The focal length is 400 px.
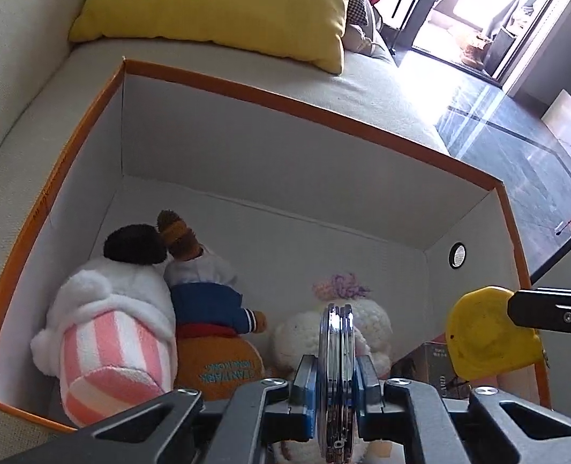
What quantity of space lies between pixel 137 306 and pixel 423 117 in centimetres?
61.1

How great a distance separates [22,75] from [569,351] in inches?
41.99

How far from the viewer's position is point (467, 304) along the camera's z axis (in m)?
0.212

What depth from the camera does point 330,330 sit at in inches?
4.94

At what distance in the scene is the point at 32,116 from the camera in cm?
40.5

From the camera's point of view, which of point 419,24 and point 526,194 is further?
point 419,24

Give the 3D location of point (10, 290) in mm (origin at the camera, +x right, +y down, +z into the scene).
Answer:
(-125, 22, 147)

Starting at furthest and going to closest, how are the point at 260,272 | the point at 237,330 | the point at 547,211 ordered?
the point at 547,211 → the point at 260,272 → the point at 237,330

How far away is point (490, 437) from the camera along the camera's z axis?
2.68 inches

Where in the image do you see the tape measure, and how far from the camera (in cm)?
(489, 335), 20.0 cm

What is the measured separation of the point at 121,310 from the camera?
174mm

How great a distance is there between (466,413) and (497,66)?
313.6 cm

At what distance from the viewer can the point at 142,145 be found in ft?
0.965

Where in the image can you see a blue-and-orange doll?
(208, 308)

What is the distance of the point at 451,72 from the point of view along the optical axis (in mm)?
2327

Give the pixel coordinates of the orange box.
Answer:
(516, 238)

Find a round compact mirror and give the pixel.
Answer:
(336, 367)

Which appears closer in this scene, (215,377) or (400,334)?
(215,377)

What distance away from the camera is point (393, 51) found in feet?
6.818

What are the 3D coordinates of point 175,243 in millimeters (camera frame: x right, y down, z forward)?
(-64, 6, 226)

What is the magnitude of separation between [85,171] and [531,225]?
5.100 feet
